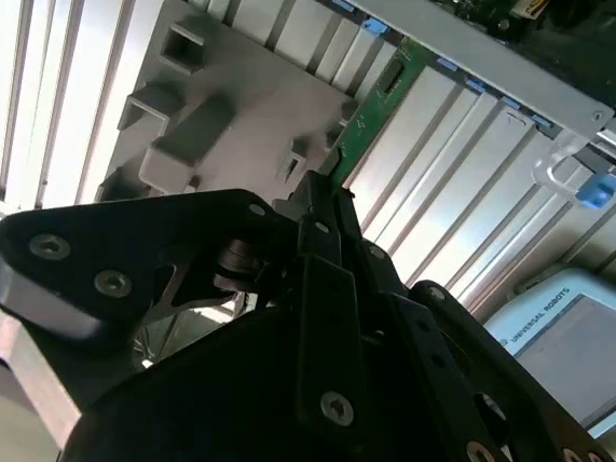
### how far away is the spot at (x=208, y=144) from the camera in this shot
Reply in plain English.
The camera is separated from the spot at (x=208, y=144) by 309mm.

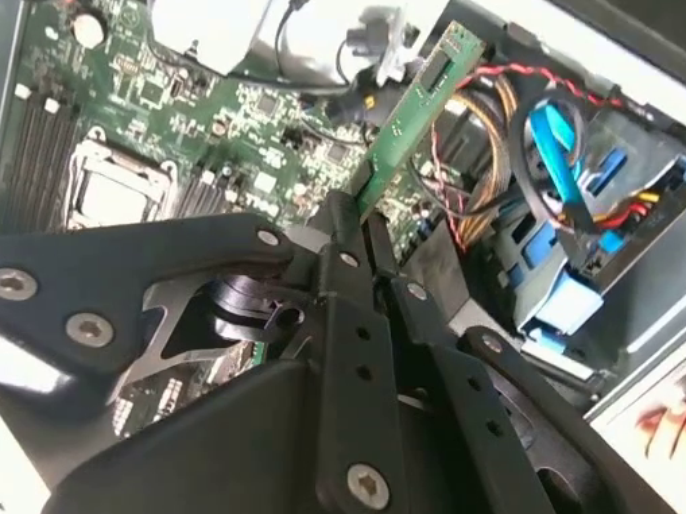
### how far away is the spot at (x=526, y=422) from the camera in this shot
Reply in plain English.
The camera is separated from the spot at (x=526, y=422) by 110mm.

